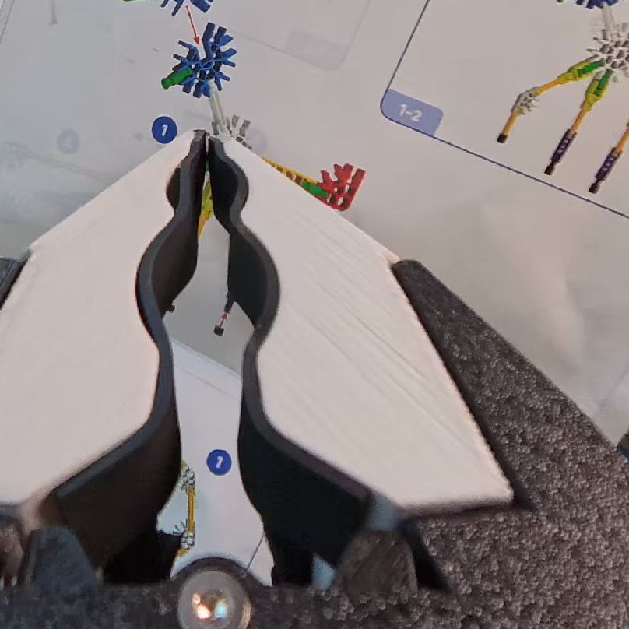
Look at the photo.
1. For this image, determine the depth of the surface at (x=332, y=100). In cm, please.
14.4
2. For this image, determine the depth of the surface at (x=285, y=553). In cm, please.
17.8
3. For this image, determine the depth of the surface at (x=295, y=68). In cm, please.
14.2
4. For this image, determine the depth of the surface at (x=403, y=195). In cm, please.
14.9
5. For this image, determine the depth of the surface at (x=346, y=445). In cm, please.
7.4
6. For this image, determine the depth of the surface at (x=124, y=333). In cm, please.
8.2
